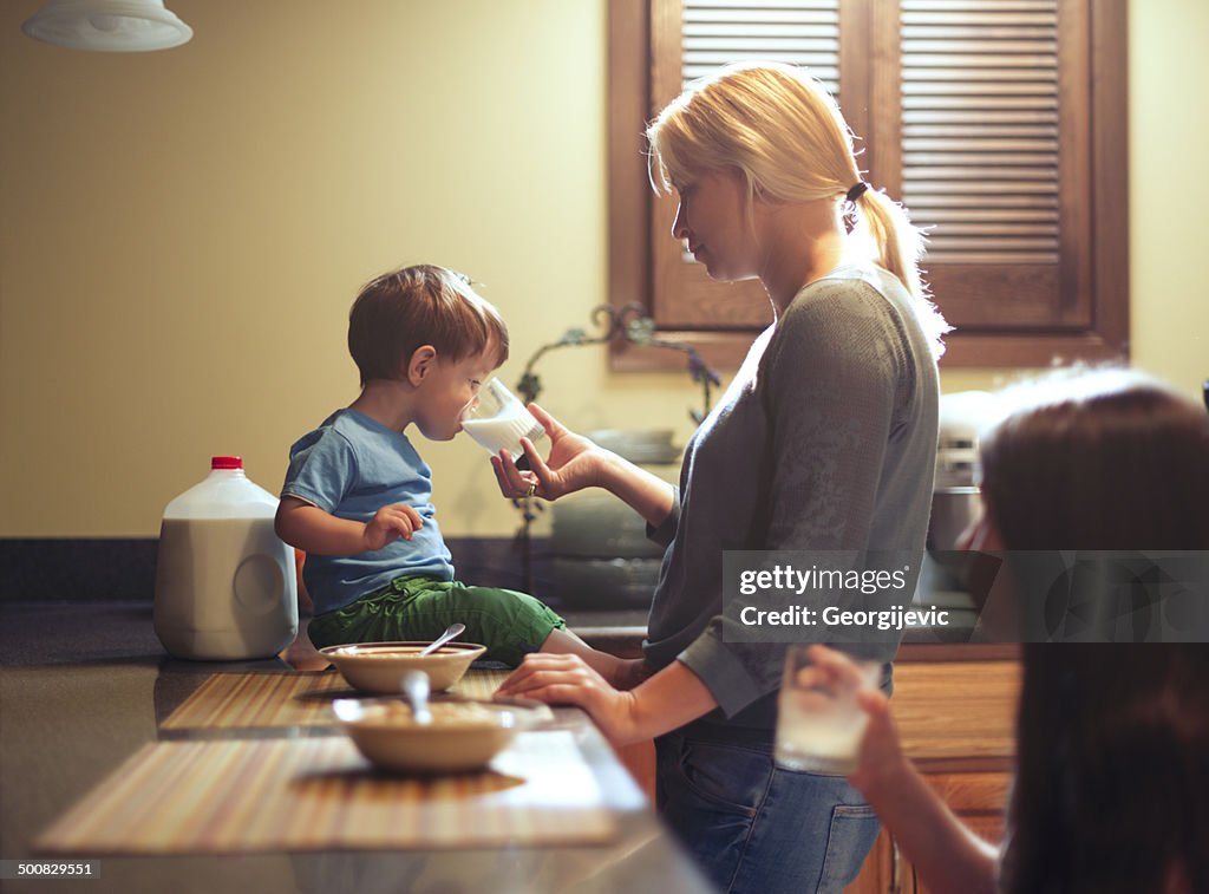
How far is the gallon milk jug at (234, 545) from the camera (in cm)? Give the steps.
Opposite edges: (225, 455), (225, 661)
True span ≈ 22.7 cm
Span in pixels = 661 − 455 = 206 px
Focal length ≈ 1260 px
Depth = focal length × true span / span in pixels = 1260 × 22.7 / 206 = 138.8 cm
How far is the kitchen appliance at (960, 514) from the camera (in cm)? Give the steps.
Opposite edges: (967, 390), (944, 607)
True span ≈ 35.9 cm
Span in pixels = √((967 − 944)² + (607 − 390)²) = 218 px
Depth = focal length × true span / span in pixels = 1260 × 35.9 / 218 = 207.5 cm
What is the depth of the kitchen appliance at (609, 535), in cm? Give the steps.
Opposite edges: (626, 430), (596, 611)
True span ≈ 30.3 cm
Span in pixels = √((626 − 596)² + (611 − 430)²) = 183 px
Depth = focal length × true span / span in pixels = 1260 × 30.3 / 183 = 208.6 cm
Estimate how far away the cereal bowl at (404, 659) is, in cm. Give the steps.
Opposite edges: (319, 654), (485, 651)
True span ≈ 14.0 cm
Span in pixels = √((485 − 319)² + (654 − 651)²) = 166 px
Depth = focal length × true span / span in pixels = 1260 × 14.0 / 166 = 106.3 cm
